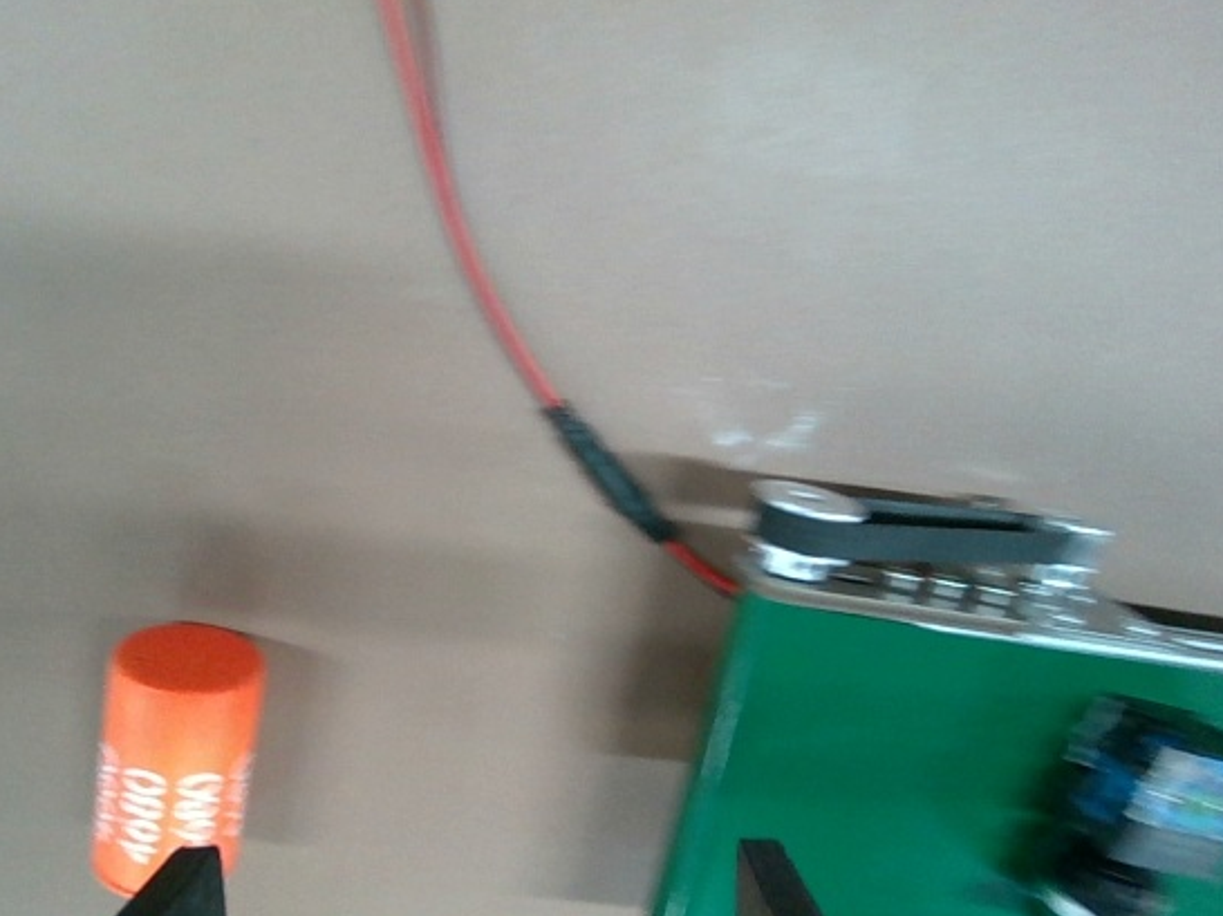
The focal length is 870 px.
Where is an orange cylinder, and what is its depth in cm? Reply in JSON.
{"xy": [182, 681], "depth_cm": 26.5}
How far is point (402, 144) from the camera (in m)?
0.249
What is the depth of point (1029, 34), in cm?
25.1
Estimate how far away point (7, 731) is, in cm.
30.7
